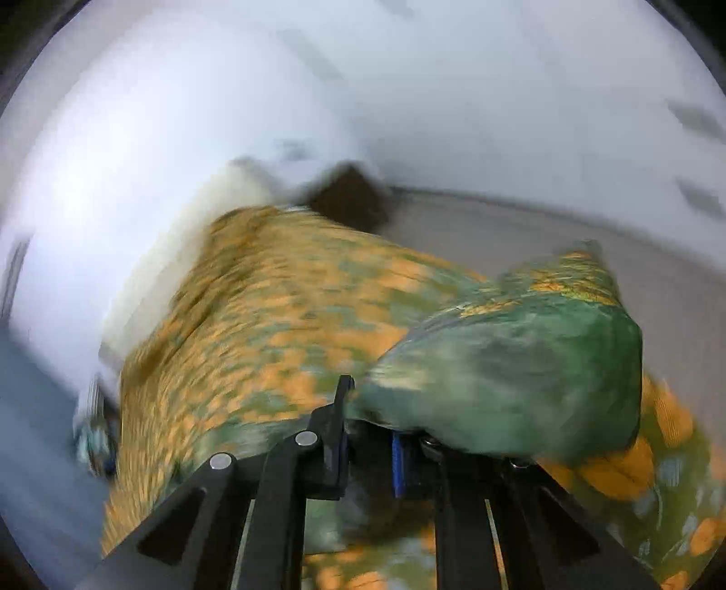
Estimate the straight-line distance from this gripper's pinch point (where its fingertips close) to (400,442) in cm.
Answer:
5.5

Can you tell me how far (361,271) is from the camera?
507mm

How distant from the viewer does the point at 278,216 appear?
1.26 metres

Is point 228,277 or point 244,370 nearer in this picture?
point 244,370

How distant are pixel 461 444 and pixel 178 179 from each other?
5.839 ft

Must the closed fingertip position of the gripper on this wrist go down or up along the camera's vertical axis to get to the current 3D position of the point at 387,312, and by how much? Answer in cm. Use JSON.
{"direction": "up", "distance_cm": 4.4}

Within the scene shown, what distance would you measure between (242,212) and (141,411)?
3.701ft

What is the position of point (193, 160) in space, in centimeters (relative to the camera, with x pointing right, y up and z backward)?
(-97.0, 89.3, -120.1)

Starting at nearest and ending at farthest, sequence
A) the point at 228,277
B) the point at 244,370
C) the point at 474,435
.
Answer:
the point at 474,435 → the point at 244,370 → the point at 228,277

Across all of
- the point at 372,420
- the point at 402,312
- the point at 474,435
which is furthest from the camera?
the point at 402,312

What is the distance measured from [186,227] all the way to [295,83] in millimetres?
1062

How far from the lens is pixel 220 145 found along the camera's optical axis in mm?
1234

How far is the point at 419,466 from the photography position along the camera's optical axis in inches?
2.68

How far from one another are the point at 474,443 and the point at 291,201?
1722 millimetres

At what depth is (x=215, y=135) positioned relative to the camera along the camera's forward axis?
119.1 cm

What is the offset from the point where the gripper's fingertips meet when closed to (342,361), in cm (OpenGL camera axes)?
(-3.2, -2.6, -27.3)

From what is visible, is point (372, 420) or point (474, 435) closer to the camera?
point (474, 435)

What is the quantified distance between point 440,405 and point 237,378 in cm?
61.5

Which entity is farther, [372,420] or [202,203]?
[202,203]

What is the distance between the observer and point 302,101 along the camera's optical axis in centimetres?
129.2

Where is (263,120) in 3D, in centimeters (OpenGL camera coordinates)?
(-58.3, 114.1, -126.5)

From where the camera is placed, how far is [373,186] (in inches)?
57.71

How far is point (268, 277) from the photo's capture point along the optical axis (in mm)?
870

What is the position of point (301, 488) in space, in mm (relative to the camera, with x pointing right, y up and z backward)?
(-16, -43, -61)

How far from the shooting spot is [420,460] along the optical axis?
0.229 feet

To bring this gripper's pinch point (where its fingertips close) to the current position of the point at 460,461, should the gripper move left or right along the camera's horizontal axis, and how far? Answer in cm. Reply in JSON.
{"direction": "right", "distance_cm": 2.3}

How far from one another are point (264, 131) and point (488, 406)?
5.787 ft
